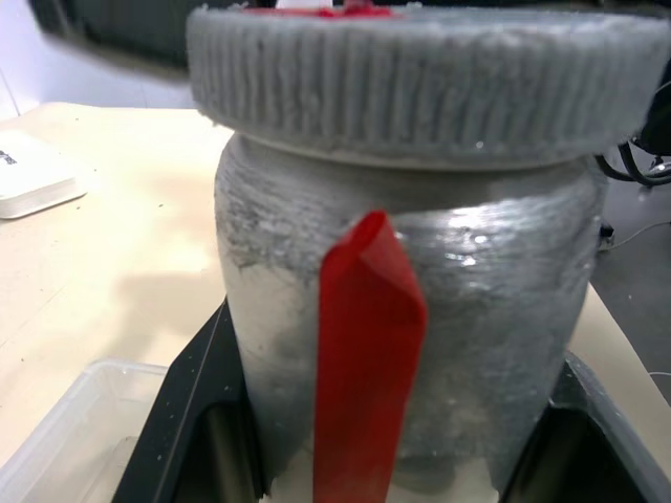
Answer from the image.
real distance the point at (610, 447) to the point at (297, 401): 0.04 meters
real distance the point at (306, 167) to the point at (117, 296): 0.28 meters
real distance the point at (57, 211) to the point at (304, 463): 0.42 meters
